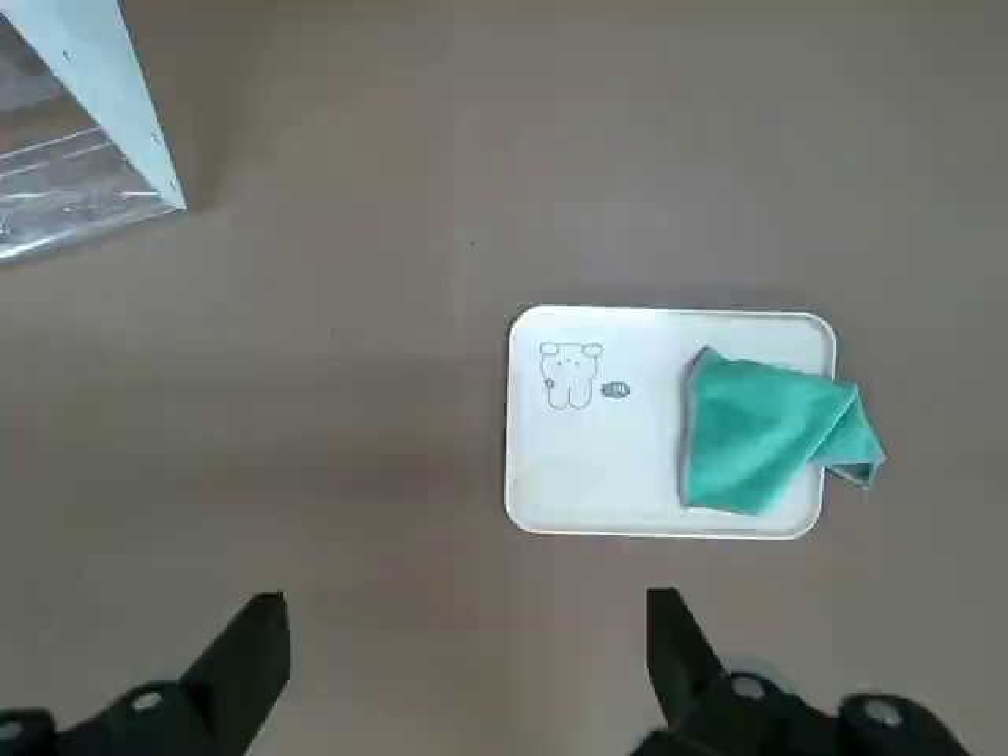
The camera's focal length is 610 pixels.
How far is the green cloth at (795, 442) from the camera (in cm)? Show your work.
Real size ≈ 18.7 cm
Opposite edges: (687, 425), (883, 456)
Size in the image = √((883 - 687)² + (456 - 425)²) = 198 px
Distance from the camera = focal length × real size / size in the image = 610 × 18.7 / 198 = 57.6 cm
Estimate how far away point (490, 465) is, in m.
0.591
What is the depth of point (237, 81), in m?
0.550
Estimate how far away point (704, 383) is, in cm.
55.2
